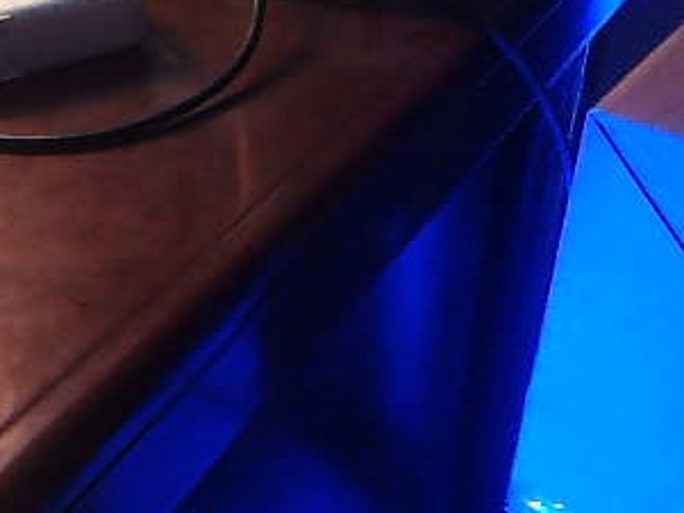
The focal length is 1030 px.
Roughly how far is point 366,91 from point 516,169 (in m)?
0.40

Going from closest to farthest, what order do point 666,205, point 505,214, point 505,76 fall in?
1. point 666,205
2. point 505,76
3. point 505,214

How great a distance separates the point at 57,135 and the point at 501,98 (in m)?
0.19

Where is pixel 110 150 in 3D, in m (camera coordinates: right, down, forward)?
(-0.079, -0.036, 0.349)

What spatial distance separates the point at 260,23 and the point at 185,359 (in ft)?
0.56

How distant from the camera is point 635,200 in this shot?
0.31m

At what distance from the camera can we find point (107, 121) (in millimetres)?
363

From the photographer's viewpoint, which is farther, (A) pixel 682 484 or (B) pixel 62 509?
(A) pixel 682 484

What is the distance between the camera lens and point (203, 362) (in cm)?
28.5

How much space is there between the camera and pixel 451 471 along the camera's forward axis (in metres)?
0.95

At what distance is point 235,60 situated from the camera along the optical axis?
0.39 m

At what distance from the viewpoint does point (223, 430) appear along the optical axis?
0.30 metres

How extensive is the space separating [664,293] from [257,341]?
0.405 ft

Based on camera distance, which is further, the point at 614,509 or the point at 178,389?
the point at 614,509

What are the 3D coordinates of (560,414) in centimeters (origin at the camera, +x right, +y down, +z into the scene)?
(7.6, 5.6, 37.3)

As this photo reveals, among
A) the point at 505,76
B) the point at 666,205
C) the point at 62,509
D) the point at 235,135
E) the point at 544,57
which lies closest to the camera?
the point at 62,509

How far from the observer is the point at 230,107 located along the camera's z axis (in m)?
0.37

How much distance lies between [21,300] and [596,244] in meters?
0.17

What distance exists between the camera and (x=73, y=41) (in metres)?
0.39

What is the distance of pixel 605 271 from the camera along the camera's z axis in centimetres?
33.2

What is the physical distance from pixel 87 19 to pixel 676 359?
241 millimetres

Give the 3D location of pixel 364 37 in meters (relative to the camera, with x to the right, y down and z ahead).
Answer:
(0.009, -0.087, 0.419)

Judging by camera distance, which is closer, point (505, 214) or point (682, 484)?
point (682, 484)
